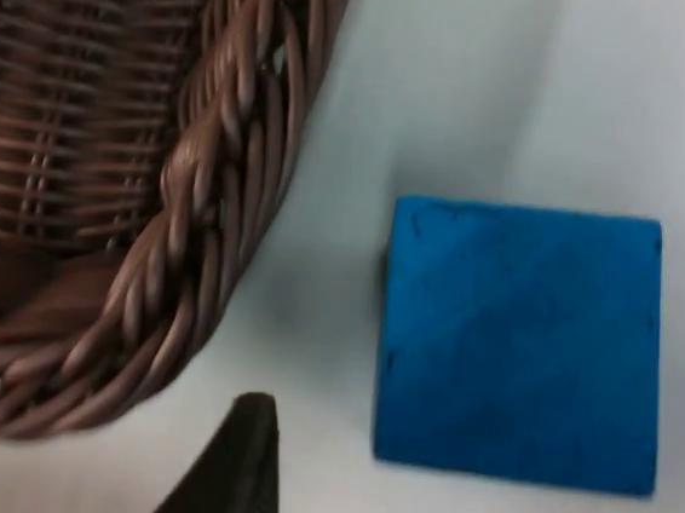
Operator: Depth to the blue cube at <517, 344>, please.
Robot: about 13.3 cm
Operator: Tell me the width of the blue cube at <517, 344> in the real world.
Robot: about 4.9 cm
